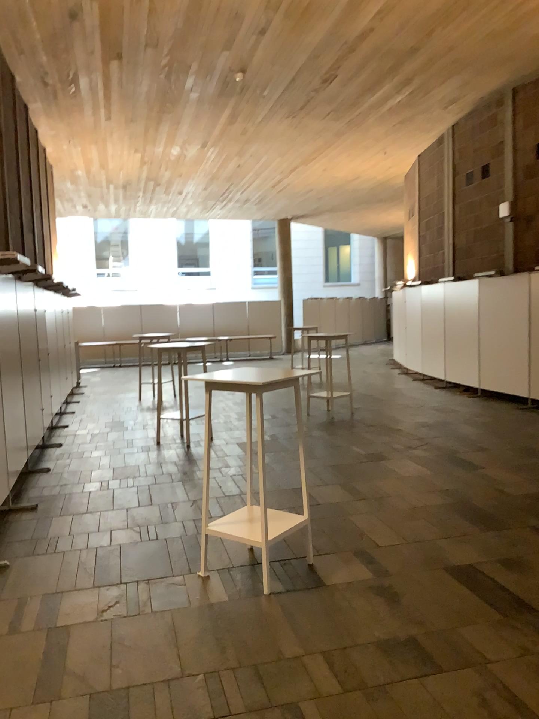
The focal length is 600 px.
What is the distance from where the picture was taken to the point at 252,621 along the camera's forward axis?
296 centimetres

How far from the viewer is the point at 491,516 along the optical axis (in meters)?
4.21

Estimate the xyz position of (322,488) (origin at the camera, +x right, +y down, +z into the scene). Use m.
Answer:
(0.45, 1.14, 4.98)

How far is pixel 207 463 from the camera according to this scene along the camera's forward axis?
356 cm

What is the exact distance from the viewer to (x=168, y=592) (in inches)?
129

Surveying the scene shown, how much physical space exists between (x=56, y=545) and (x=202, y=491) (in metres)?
1.26

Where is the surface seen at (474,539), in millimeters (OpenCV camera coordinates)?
(1330, 1210, 3859)

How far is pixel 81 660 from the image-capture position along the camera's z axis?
2688mm

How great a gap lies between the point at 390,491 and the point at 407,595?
1.67 meters

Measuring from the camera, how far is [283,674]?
2541 millimetres

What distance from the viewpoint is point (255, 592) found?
324cm

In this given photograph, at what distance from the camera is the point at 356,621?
9.63 feet

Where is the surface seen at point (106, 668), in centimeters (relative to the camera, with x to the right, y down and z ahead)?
(-71, 139, 262)

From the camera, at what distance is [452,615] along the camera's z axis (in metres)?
2.95
